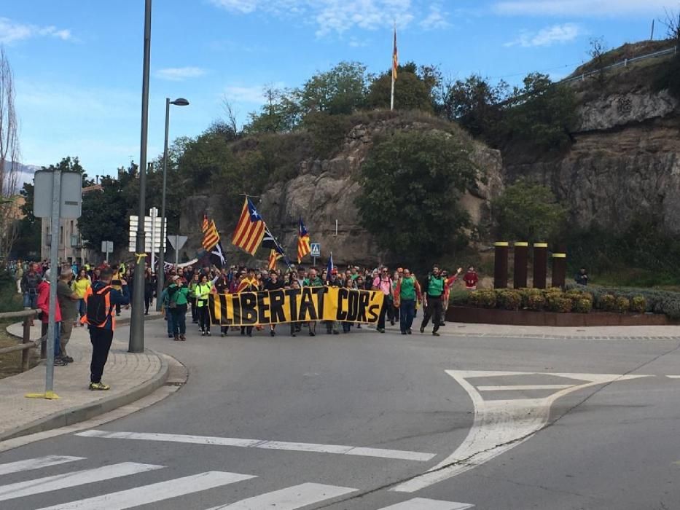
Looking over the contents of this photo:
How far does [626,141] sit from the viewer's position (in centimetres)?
5116

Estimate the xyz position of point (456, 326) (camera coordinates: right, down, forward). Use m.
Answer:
(3.40, 2.07, 22.73)

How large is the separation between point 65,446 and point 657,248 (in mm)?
43362

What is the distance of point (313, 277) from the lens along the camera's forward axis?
2223 centimetres

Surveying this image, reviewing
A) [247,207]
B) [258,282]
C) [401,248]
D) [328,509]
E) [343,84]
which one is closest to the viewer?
[328,509]

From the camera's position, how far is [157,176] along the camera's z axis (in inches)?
2662

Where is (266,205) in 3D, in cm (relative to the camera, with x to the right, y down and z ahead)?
(-539, -360, 5712)

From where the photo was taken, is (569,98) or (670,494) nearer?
(670,494)

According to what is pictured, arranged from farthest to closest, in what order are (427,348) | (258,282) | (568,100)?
1. (568,100)
2. (258,282)
3. (427,348)

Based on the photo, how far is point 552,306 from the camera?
22594 mm

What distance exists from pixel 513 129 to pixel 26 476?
53.0 m

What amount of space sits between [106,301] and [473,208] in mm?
38822

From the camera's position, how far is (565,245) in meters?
50.3

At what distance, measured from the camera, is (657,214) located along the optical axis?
154ft

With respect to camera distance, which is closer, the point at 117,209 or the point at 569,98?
the point at 569,98

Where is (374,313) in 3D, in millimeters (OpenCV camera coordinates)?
(943, 1616, 21484)

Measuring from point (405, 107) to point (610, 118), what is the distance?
14.9 metres

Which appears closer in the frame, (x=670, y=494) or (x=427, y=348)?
(x=670, y=494)

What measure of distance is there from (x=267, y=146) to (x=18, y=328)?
41.4 meters

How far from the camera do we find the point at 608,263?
4700cm

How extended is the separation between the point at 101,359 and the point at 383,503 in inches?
250

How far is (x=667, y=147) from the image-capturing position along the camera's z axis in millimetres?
48469

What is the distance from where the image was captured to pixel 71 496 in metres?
6.10
